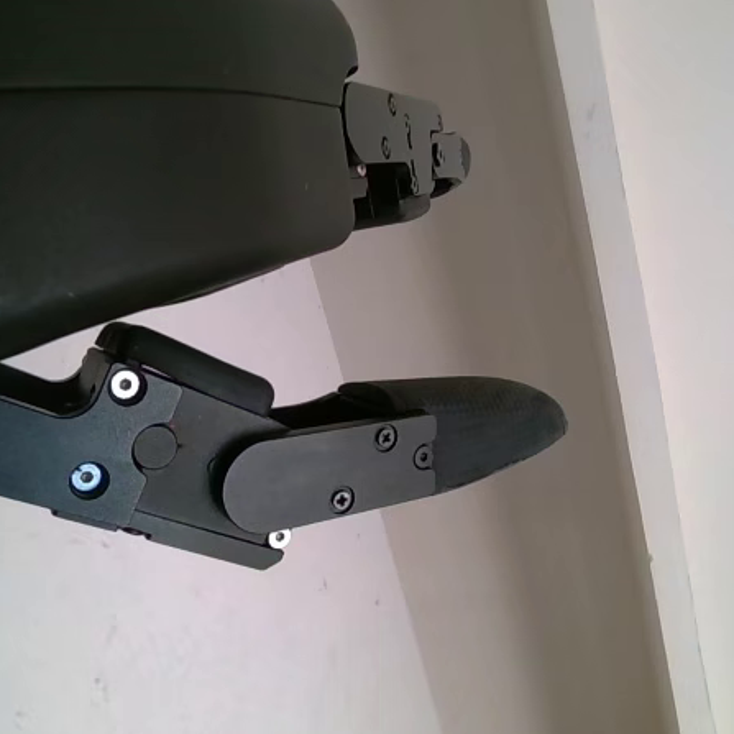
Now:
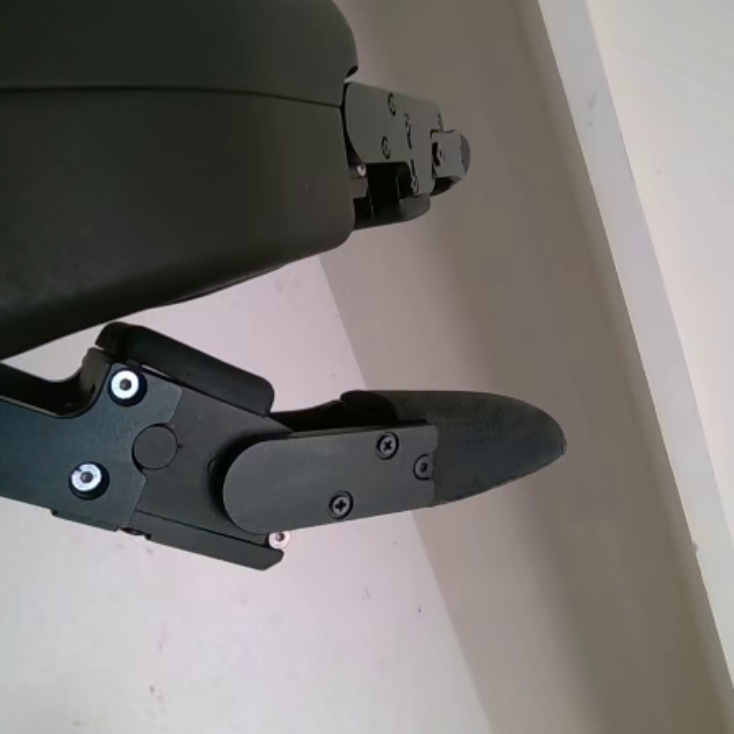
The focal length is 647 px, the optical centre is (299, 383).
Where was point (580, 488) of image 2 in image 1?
[546, 493]
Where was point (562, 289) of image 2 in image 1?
[545, 298]
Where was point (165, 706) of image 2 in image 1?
[110, 697]
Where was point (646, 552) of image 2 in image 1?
[604, 560]
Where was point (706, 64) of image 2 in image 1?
[710, 81]
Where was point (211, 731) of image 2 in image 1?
[156, 720]
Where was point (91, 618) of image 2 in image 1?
[40, 611]
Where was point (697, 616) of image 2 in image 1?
[646, 625]
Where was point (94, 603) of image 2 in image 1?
[45, 596]
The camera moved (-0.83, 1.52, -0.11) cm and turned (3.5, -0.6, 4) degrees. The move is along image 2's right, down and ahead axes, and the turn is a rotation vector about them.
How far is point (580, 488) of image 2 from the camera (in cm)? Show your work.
Match in image 1: (546, 493)
Lens distortion: small
Without the rotation = (546, 493) rotated by (-3.5, 0.6, -4) degrees = (565, 517)
Parallax in y = 517 - 488 = 29 px
Pixels from centre = 517 - 383 = 134 px
Depth = (focal length * move down - pixels from centre * move ahead) / parallax = (647 * 1.52 - 134 * (-0.11)) / 29 = (983.44 - (-14.74)) / 29 = 998.18 / 29 = 34.4 cm
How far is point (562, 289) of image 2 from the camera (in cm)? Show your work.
Match in image 1: (545, 298)
Lens distortion: small
Without the rotation = (545, 298) rotated by (-3.5, 0.6, -4) degrees = (546, 321)
Parallax in y = 321 - 289 = 32 px
Pixels from centre = 321 - 383 = -62 px
Depth = (focal length * move down - pixels from centre * move ahead) / parallax = (647 * 1.52 - (-62) * (-0.11)) / 32 = (983.44 - 6.82) / 32 = 976.62 / 32 = 30.5 cm
